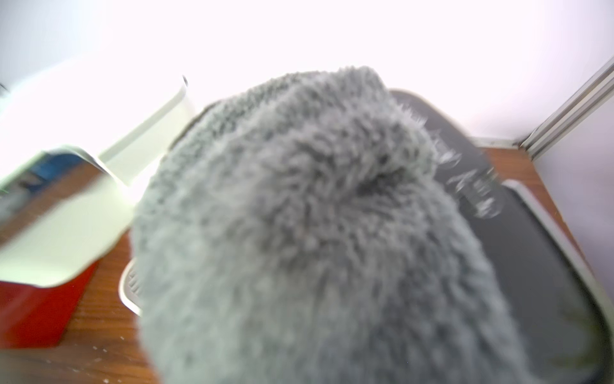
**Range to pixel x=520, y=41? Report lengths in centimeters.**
31.1 cm

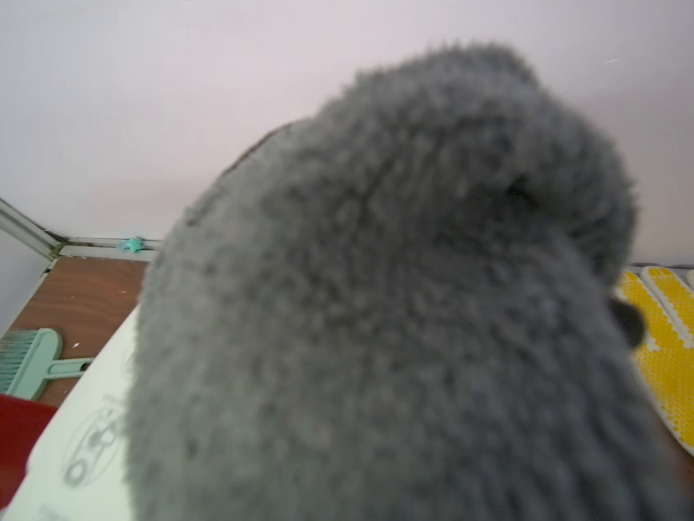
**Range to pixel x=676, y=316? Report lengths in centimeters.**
32.9 cm

